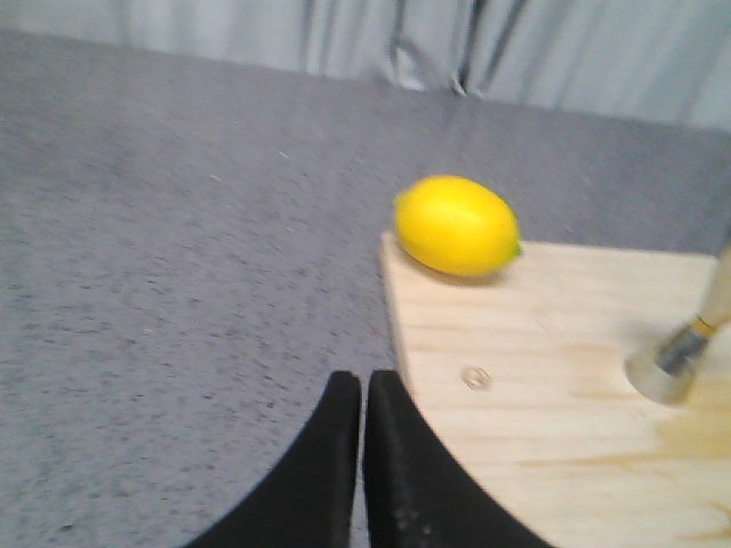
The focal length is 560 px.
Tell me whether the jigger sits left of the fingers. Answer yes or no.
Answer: no
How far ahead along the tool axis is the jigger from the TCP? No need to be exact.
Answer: Something like 19 cm.
